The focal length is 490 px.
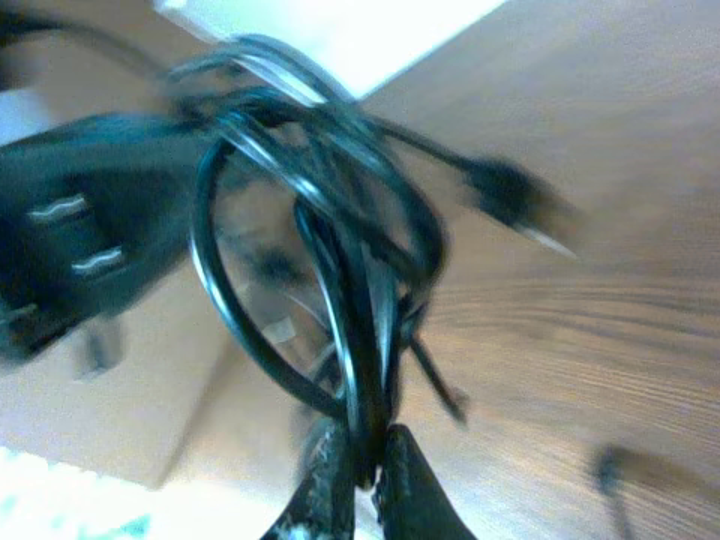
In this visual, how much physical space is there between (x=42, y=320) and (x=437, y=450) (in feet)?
0.81

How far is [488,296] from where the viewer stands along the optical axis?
356 mm

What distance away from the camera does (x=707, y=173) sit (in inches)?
9.89

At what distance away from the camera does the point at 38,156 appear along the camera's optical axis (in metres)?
0.16

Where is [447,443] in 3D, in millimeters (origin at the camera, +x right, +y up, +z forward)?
(59, -116, 323)

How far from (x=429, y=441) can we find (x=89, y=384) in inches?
28.04

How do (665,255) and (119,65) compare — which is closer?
(665,255)

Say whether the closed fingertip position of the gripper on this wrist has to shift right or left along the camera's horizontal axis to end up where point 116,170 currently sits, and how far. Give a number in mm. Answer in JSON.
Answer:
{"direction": "left", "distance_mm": 82}

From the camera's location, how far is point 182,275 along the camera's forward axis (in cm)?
91.3

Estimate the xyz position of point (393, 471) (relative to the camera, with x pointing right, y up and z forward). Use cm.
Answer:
(0.5, -3.0, 7.1)

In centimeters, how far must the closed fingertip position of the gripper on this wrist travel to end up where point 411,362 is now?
31.0

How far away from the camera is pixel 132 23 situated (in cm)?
84.5

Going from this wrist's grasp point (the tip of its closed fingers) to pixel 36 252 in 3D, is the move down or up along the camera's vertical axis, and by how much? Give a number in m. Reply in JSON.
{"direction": "up", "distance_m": 0.040}

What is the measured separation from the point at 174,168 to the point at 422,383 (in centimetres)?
27.0

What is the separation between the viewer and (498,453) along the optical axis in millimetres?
285

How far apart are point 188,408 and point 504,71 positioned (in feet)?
2.56

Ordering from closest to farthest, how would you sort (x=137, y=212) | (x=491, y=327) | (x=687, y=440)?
1. (x=137, y=212)
2. (x=687, y=440)
3. (x=491, y=327)

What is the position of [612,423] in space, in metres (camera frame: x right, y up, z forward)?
(0.125, -0.076, 0.235)

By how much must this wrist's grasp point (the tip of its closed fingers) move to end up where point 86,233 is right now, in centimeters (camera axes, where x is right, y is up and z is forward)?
(-9.6, 4.7, 7.2)

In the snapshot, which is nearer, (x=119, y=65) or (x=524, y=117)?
(x=524, y=117)

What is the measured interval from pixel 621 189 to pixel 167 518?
2.533 ft

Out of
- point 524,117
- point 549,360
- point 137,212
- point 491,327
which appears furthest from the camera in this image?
point 524,117

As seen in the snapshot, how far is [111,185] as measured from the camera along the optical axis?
0.16 meters

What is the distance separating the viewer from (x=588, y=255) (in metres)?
0.29

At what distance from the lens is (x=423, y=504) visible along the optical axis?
0.06m

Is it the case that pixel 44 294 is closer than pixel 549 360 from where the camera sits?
Yes

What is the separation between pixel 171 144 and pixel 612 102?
1.018 feet
